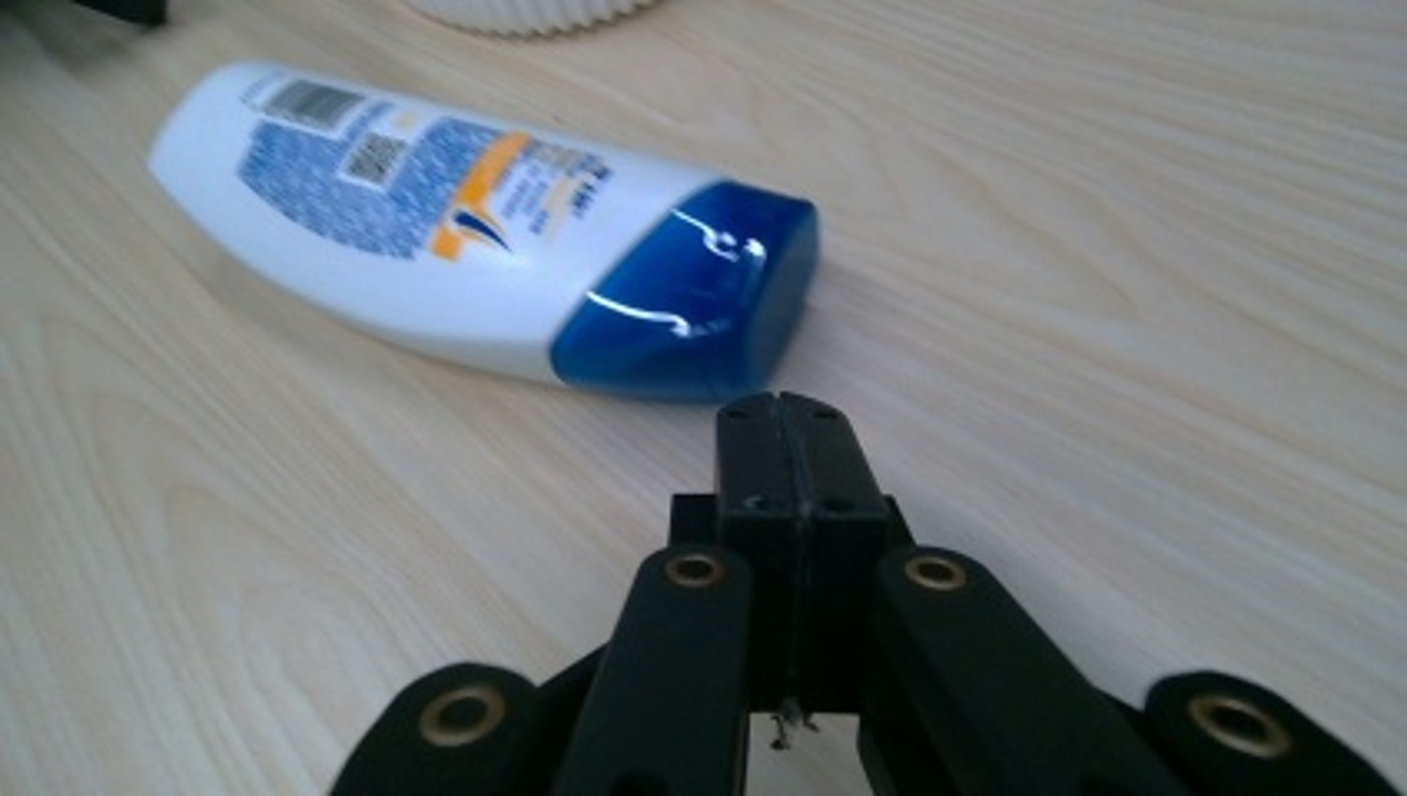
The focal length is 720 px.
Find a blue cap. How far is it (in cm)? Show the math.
Pixel: (675, 333)
Endpoints: (655, 396), (721, 184)
Span in pixels = sqrt((721 - 655)^2 + (396 - 184)^2) = 222 px
Physical span ≈ 4.5 cm
Depth = focal length * physical span / span in pixels = 720 * 4.5 / 222 = 14.6 cm
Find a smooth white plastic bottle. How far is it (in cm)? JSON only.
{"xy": [555, 257], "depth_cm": 14.4}
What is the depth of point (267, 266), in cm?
17.2
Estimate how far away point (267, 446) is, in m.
0.171
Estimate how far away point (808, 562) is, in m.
0.075
